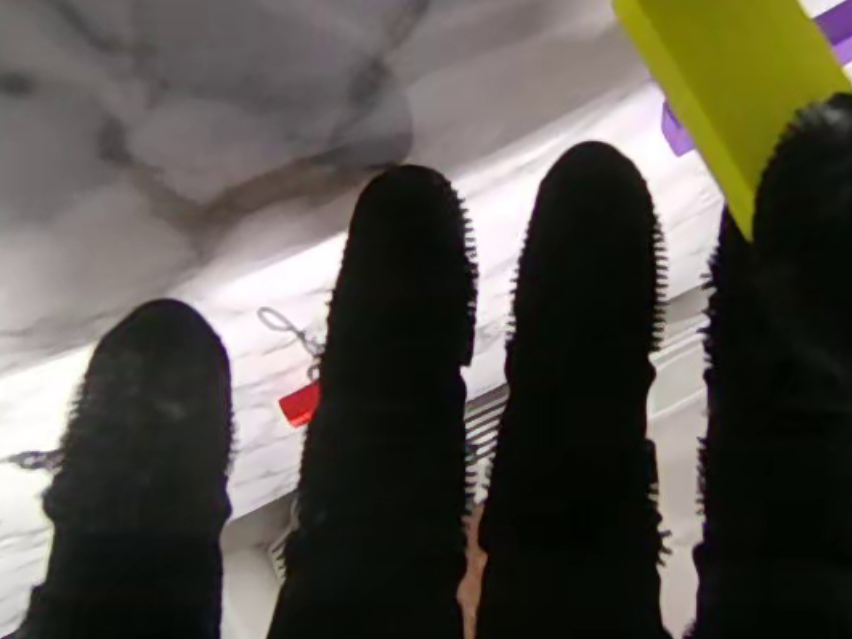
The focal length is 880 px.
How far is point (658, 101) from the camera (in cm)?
16.5
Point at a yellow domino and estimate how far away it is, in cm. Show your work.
Location: (735, 50)
Edge pixels: (675, 114), (820, 30)
Size in pixels = sqrt((820 - 675)^2 + (114 - 30)^2) = 168 px
Physical size: about 2.2 cm
Distance from the camera = focal length * physical size / size in pixels = 880 * 2.2 / 168 = 11.5 cm
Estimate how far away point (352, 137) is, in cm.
11.1
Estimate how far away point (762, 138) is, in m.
0.11
